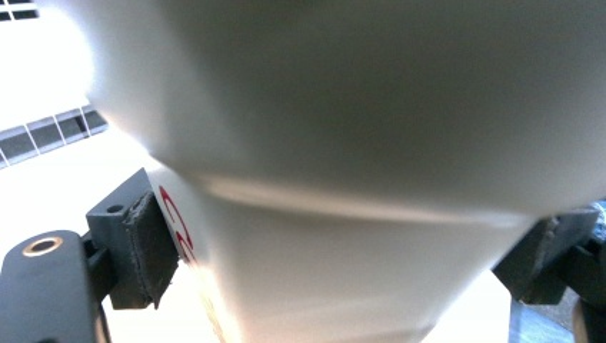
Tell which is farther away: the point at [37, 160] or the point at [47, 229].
That's the point at [37, 160].
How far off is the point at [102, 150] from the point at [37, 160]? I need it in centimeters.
About 7.7 centimeters apart.
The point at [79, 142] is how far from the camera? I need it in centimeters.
Depth: 47.0 centimeters.
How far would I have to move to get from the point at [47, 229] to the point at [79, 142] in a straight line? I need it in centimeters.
Around 18.8 centimeters.
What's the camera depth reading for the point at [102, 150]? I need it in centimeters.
It's roughly 45.8 centimeters from the lens.
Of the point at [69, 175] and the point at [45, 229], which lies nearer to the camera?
Going with the point at [45, 229].
